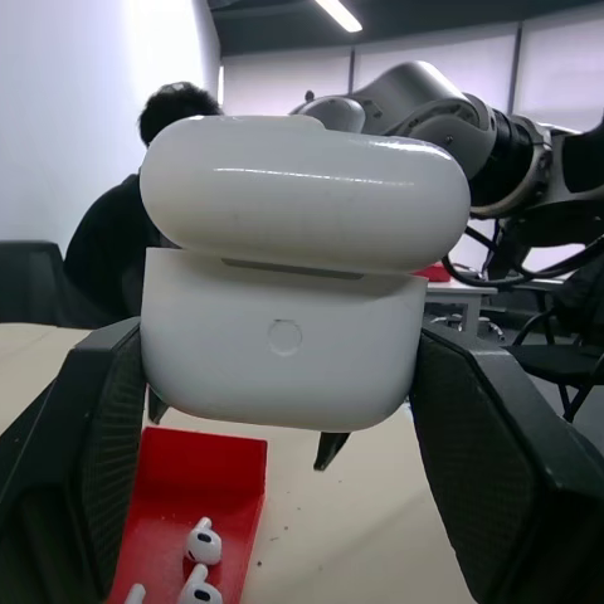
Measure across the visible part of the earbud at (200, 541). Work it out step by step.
Actual size ≈ 1.7 cm
Edges: (186, 541), (220, 541)
Size in the image = 220 − 186 = 34 px
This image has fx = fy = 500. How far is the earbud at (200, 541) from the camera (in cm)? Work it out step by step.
Depth = focal length × actual size ÷ size in the image = 500 × 1.7 ÷ 34 = 25.0 cm
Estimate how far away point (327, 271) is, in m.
0.087
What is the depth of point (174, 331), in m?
0.088
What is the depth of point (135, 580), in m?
0.235
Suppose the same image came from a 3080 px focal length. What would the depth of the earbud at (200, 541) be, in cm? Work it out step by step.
Depth = focal length × actual size ÷ size in the image = 3080 × 1.7 ÷ 34 = 154.0 cm
